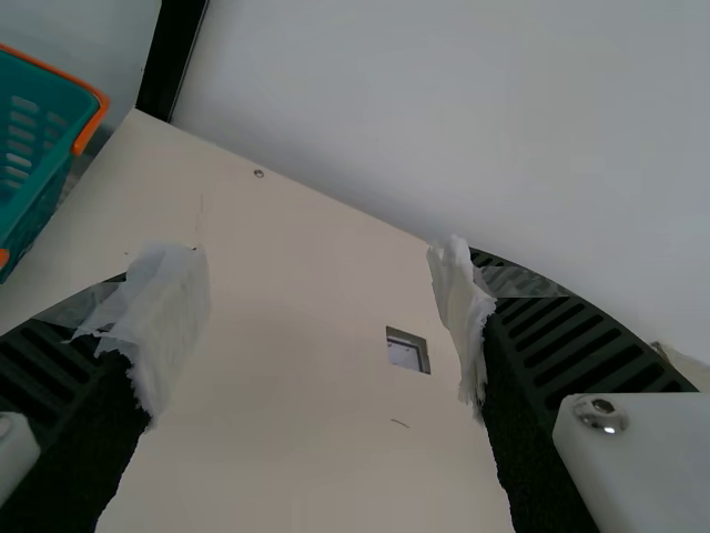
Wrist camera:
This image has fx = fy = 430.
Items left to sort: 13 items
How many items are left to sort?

There are 13 items left to sort.

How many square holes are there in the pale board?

There is one square hole in the board.

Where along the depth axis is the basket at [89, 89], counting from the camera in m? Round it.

approx. 0.44m

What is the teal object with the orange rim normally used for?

It is normally used for holding or carrying things.

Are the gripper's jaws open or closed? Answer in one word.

Open

